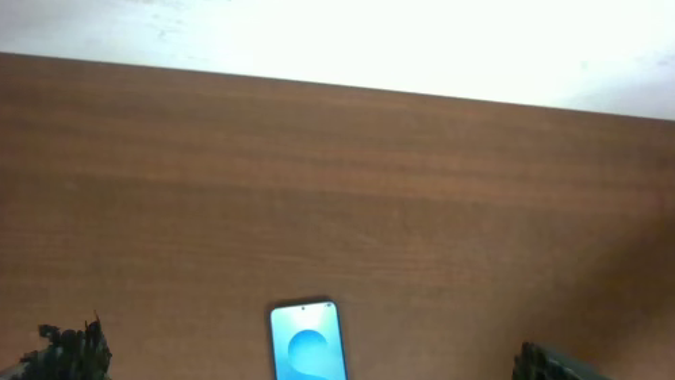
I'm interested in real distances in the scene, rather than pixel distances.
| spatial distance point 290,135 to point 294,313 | 21 centimeters |
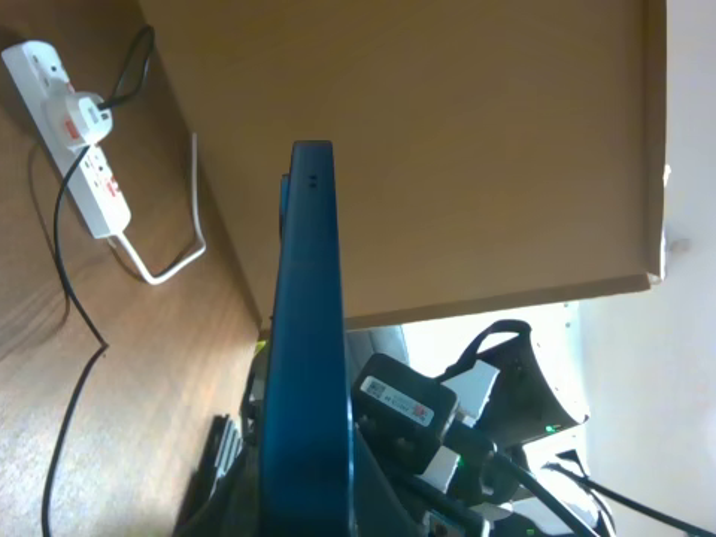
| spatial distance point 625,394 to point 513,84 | 291 centimeters |
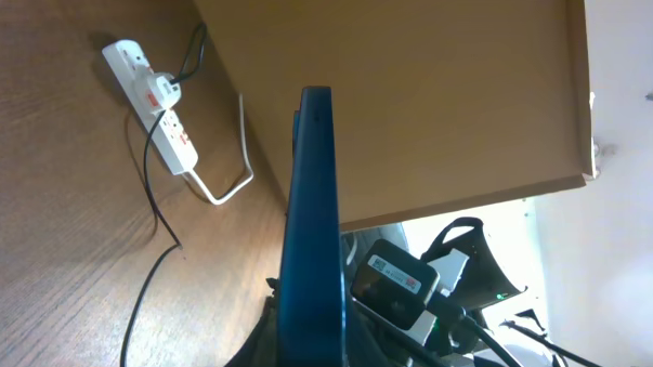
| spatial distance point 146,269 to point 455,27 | 74 centimeters |
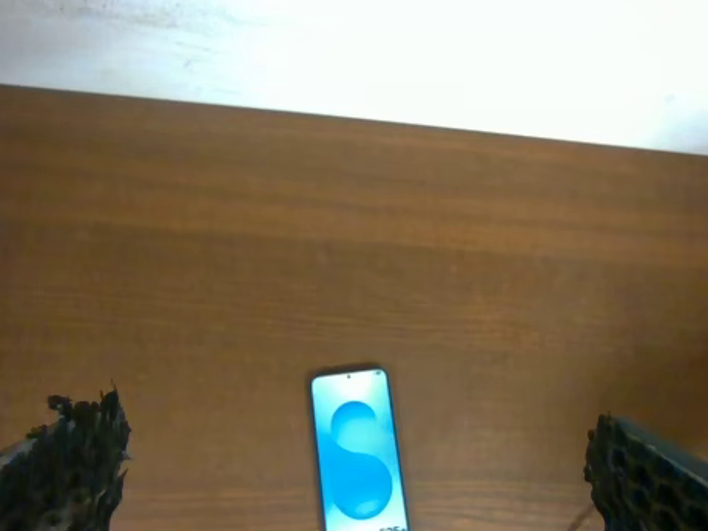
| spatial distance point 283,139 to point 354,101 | 9 centimeters |
